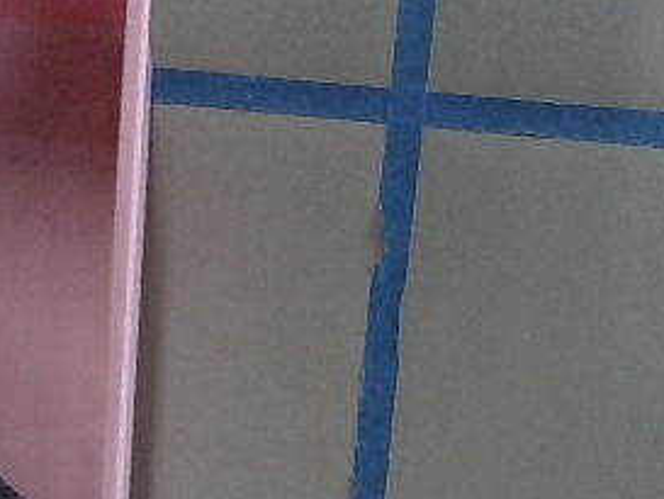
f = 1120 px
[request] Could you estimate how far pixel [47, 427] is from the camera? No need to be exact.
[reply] Around 32 centimeters
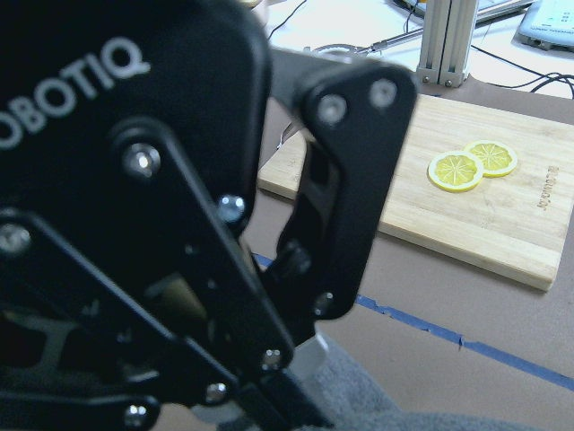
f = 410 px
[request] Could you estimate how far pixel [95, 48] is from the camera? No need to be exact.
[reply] Around 7 centimeters
